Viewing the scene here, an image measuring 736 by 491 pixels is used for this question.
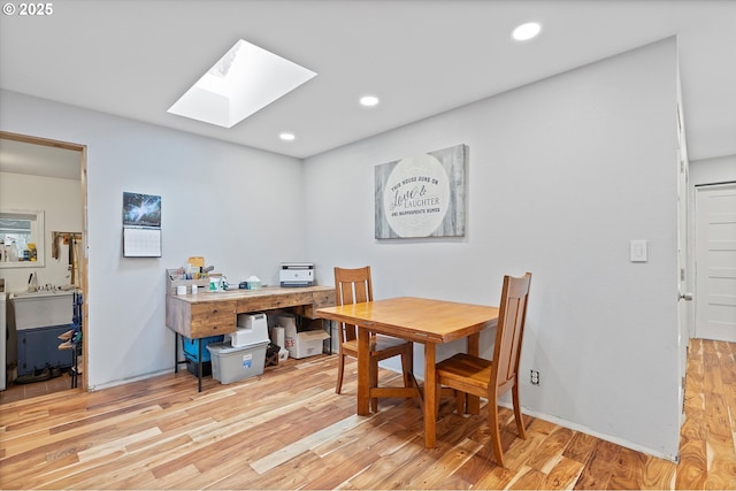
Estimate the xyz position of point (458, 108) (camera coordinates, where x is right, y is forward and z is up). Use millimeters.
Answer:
(744, 2914, 1128)

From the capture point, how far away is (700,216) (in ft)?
14.8

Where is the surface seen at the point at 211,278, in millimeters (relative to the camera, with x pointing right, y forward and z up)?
(-1579, 3557, -335)

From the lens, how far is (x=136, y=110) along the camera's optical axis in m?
3.00

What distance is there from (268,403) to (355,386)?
72cm

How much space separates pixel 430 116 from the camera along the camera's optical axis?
3.10m

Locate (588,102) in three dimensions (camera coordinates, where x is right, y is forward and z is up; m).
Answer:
(1.40, 2.24, 0.91)

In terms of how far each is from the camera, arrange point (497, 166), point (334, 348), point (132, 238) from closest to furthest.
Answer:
point (497, 166) → point (132, 238) → point (334, 348)

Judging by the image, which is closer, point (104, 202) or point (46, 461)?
point (46, 461)

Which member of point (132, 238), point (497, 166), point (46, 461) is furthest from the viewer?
point (132, 238)

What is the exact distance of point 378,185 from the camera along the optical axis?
11.5 ft

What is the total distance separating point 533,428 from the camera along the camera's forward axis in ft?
7.50

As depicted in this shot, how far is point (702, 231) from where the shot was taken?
4.52m

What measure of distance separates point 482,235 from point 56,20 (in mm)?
2883

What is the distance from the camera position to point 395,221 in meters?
3.37

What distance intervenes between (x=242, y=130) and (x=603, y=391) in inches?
143

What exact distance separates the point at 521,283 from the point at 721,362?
340 centimetres

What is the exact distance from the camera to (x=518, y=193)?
256 centimetres

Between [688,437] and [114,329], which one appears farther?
[114,329]

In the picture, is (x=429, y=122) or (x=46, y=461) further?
(x=429, y=122)

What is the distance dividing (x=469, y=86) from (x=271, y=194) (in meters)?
2.61

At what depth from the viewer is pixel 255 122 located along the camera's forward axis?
3.27 meters

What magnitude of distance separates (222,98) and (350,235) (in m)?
1.82
